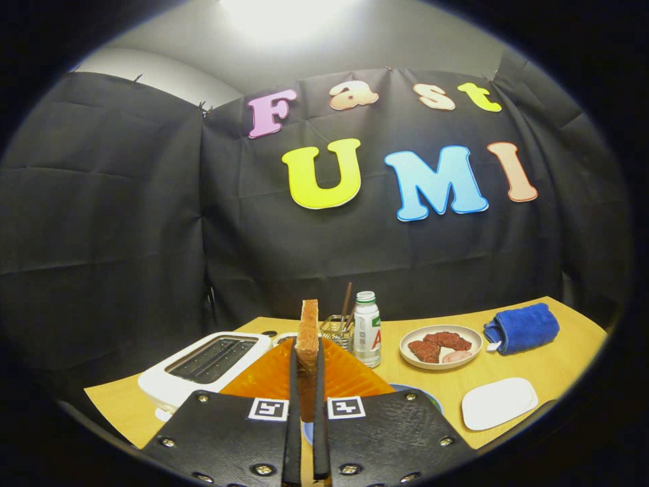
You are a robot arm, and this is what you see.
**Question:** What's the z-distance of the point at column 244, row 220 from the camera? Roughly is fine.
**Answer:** 83cm

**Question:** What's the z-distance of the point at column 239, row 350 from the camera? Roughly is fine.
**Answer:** 25cm

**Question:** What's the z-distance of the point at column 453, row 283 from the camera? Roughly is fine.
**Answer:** 65cm

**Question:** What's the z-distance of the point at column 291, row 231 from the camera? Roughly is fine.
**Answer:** 78cm

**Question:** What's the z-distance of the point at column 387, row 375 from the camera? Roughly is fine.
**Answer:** 36cm

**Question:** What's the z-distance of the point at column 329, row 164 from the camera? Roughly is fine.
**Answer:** 77cm

